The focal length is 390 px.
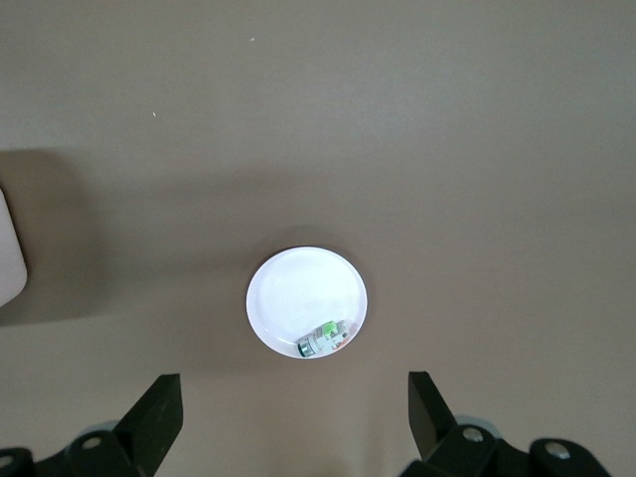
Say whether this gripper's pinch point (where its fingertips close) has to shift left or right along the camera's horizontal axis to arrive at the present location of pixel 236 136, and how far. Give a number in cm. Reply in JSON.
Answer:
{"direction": "left", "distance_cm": 10.7}

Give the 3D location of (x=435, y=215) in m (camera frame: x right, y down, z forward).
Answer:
(0.174, -0.038, 0.579)

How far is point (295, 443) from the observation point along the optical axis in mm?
673

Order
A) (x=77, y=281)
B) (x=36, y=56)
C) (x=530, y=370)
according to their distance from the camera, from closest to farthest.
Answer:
1. (x=36, y=56)
2. (x=77, y=281)
3. (x=530, y=370)

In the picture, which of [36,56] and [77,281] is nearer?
[36,56]

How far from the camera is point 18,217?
55.3 centimetres

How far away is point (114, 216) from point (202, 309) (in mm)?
190

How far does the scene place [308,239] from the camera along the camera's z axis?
581 millimetres

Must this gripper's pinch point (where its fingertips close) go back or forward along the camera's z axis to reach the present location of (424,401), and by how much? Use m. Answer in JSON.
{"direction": "back", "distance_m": 0.040}

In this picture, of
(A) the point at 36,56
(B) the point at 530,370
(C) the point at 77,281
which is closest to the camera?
(A) the point at 36,56

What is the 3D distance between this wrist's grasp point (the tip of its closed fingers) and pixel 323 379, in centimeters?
50.9

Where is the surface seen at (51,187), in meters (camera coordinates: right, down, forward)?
(-0.385, -0.075, 0.545)

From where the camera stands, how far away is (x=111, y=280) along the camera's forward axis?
1.917ft

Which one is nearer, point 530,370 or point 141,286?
point 141,286

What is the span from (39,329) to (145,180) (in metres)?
0.301

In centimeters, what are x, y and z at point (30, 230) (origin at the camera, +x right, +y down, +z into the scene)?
(-42.6, -1.5, 55.9)

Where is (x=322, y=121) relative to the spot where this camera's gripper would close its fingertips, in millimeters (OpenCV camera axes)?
(14, -225, 374)

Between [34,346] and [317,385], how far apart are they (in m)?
0.459

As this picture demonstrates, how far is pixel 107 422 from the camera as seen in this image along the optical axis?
636 mm

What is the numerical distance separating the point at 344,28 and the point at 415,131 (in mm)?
169

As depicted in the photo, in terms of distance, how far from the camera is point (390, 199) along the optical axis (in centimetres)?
57.0

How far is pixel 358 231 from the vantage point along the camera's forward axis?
0.581m

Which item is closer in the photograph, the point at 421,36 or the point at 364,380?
the point at 421,36

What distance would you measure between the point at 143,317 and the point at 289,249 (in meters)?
0.258

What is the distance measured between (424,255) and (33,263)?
593 mm

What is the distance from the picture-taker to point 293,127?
1.767ft

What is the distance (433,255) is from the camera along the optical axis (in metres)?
0.595
